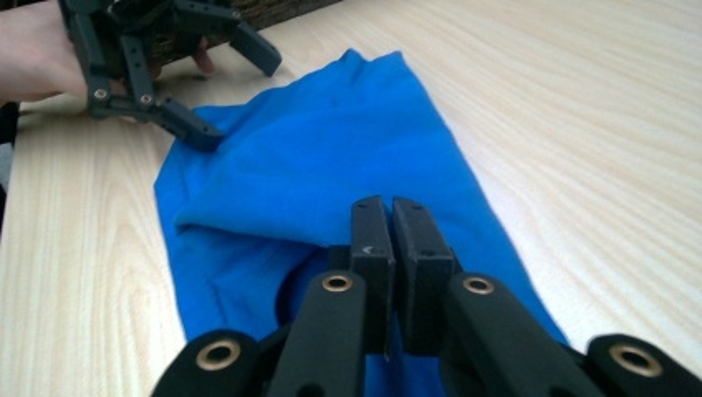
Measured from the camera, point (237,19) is 269 millimetres away.
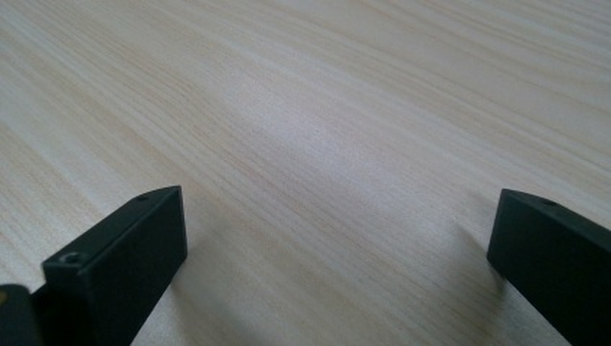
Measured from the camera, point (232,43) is 138 millimetres away.
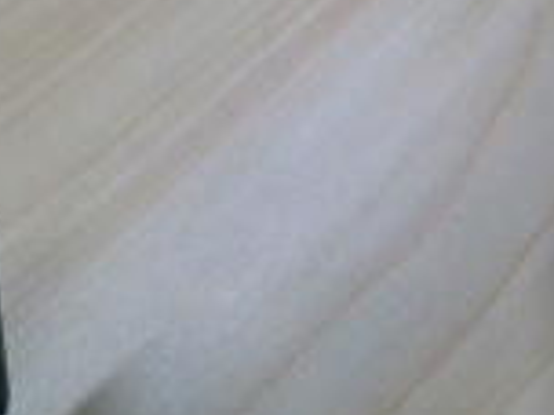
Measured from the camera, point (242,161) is 128 millimetres away.
